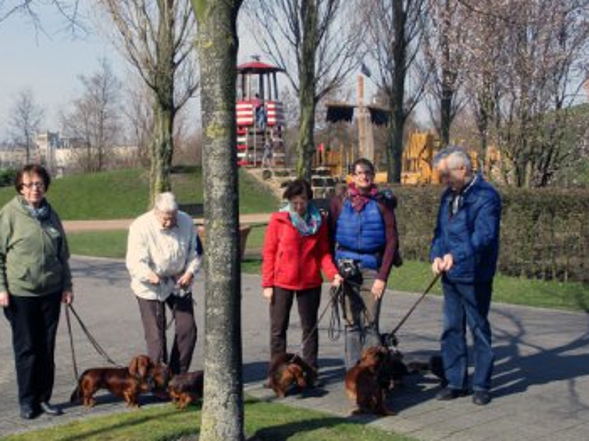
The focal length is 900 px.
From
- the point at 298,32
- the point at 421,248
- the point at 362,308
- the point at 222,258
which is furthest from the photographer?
the point at 298,32

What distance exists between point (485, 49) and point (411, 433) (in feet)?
48.9

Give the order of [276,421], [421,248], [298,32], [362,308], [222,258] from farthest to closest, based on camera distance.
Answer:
[298,32], [421,248], [362,308], [276,421], [222,258]

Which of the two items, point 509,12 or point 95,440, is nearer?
point 95,440

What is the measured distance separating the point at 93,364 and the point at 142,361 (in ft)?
7.27

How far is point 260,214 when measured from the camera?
3346 centimetres

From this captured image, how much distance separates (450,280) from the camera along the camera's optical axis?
7.16 meters

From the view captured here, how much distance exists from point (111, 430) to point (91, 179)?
35.7 metres

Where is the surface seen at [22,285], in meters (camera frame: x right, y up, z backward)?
(-2.02, -0.48, -6.54)

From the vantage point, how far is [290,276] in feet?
24.5

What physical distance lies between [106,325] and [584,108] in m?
13.9

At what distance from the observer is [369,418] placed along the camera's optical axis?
6651 mm

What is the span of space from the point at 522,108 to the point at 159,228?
13.9 meters

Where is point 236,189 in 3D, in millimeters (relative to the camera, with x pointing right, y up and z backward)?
(-352, 187, -5444)

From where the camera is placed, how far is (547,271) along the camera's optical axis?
14.8m

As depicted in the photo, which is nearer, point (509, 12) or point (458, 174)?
point (458, 174)

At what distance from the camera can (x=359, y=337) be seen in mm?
7643

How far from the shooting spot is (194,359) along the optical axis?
917 centimetres

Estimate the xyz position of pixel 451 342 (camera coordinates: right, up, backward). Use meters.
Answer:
(1.24, -0.97, -7.27)

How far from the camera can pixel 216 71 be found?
5.28m

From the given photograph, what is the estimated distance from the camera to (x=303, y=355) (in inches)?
301

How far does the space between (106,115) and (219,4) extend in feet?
193

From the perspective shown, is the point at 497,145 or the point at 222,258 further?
the point at 497,145
